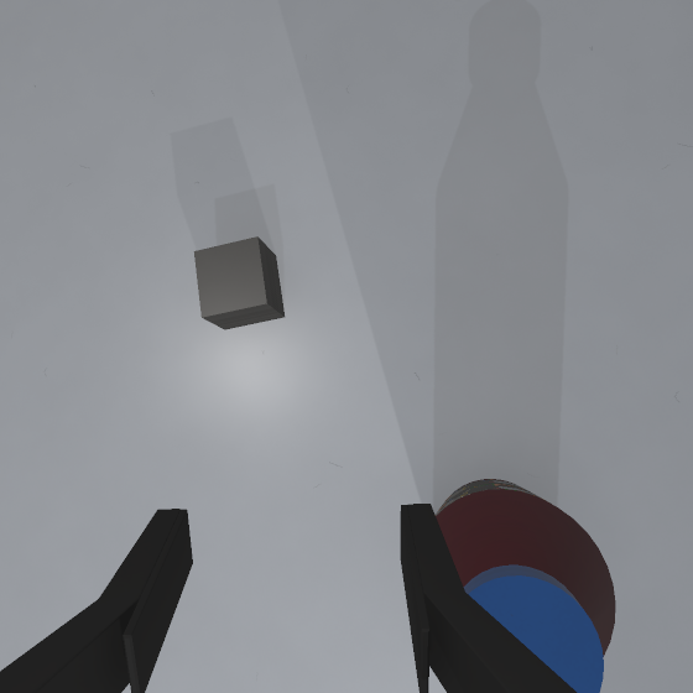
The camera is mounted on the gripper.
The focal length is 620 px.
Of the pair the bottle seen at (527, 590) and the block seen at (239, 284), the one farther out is the block.
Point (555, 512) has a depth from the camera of seventeen centimetres.
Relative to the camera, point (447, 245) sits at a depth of thirty-three centimetres.
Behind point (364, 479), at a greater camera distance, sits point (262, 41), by six centimetres.
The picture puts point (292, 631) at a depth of thirty-one centimetres.
